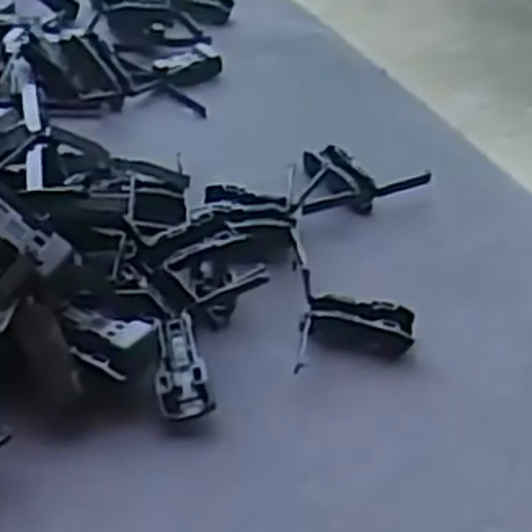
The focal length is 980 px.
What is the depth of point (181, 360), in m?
0.38
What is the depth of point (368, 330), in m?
0.43
